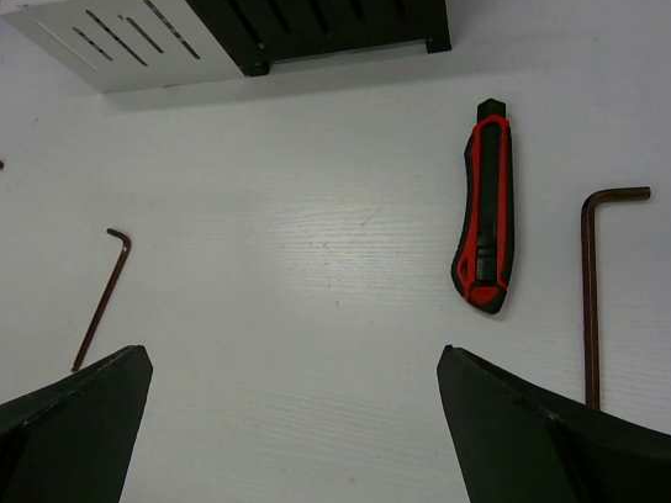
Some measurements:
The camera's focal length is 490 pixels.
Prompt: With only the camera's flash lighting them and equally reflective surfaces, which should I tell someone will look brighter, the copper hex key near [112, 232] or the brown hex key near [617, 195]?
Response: the brown hex key

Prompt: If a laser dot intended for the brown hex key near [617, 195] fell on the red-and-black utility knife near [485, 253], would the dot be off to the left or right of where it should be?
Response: left

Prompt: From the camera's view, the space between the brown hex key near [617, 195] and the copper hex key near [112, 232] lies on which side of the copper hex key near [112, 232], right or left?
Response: right

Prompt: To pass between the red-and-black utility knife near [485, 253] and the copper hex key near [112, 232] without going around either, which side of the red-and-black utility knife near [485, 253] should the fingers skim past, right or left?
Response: left

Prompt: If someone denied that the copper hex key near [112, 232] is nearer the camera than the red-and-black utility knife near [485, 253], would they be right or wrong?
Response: right

